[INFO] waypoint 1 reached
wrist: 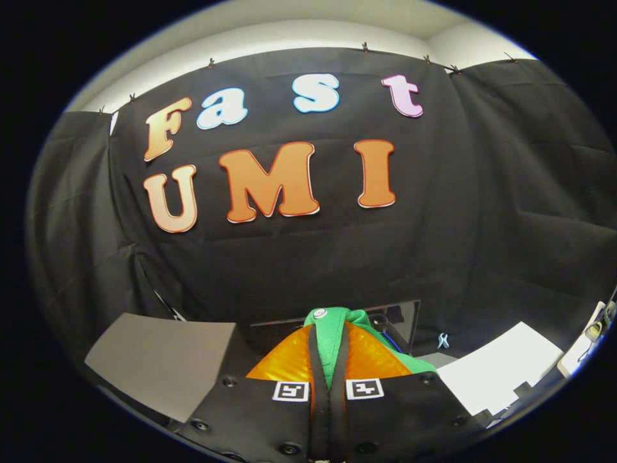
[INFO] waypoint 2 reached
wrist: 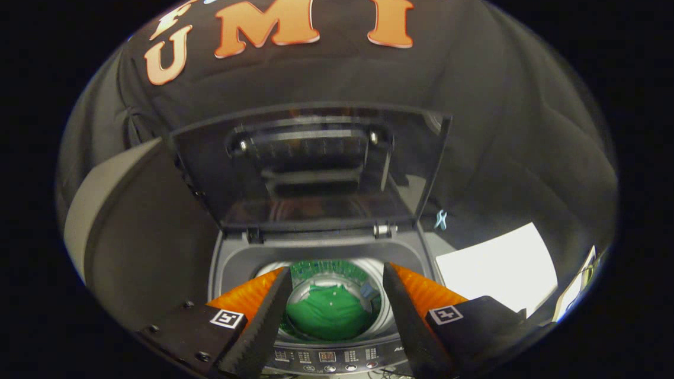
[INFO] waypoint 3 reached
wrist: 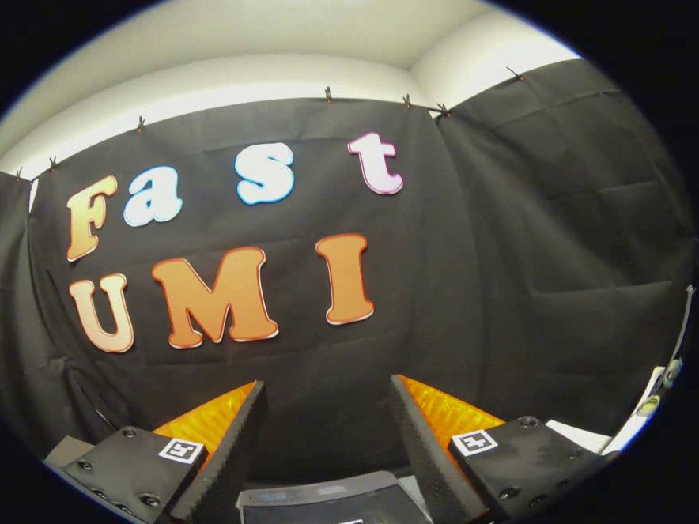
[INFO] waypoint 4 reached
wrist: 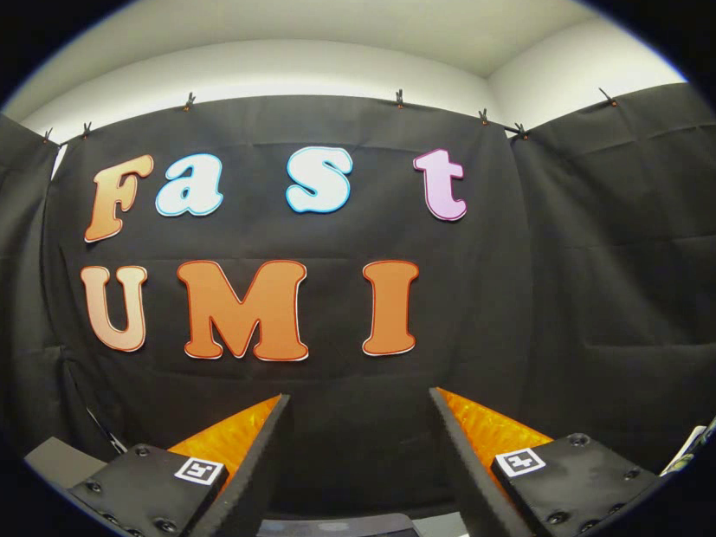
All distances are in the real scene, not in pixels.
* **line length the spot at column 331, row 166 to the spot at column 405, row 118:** 15.4 inches
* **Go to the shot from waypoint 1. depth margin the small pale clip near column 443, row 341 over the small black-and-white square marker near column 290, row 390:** 35.5 inches
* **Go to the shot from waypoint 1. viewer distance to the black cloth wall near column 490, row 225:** 29.6 inches
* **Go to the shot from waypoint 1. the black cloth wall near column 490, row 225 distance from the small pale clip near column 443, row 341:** 34.5 inches
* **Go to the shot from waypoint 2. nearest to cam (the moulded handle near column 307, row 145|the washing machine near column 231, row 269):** The moulded handle
